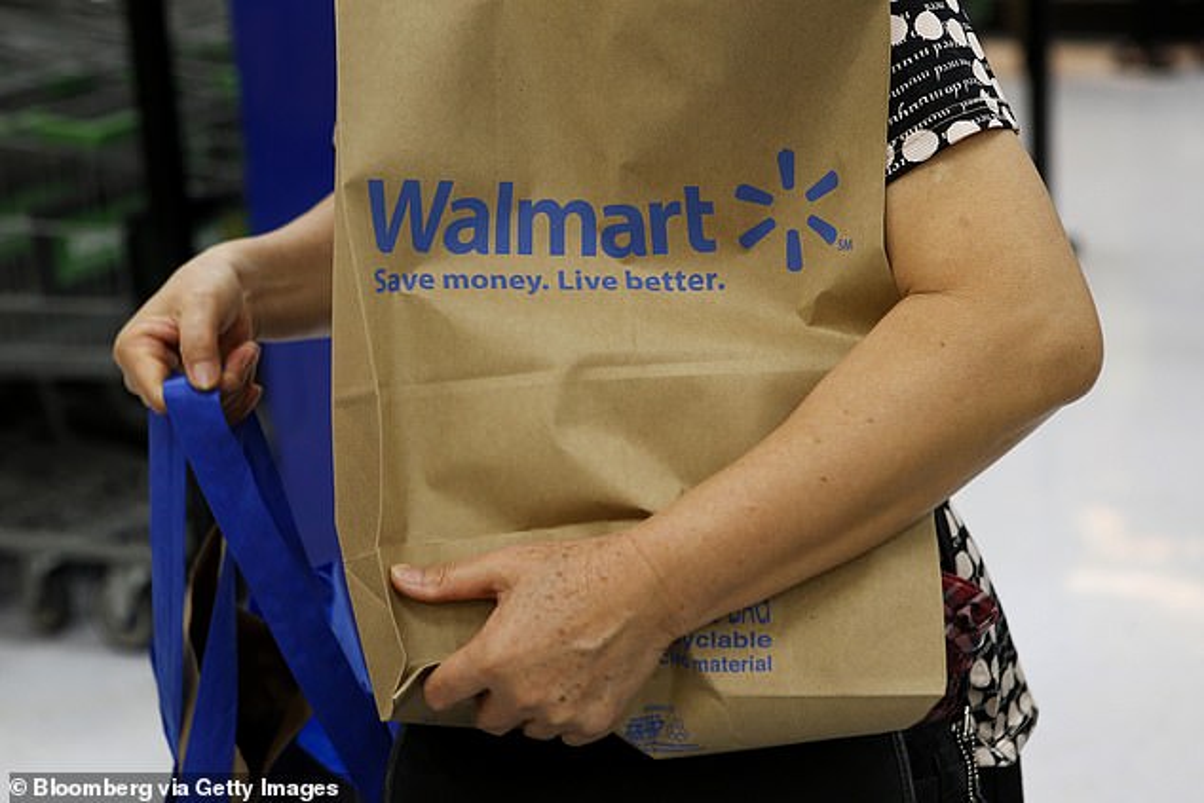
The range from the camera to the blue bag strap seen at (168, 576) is 143.3 centimetres.
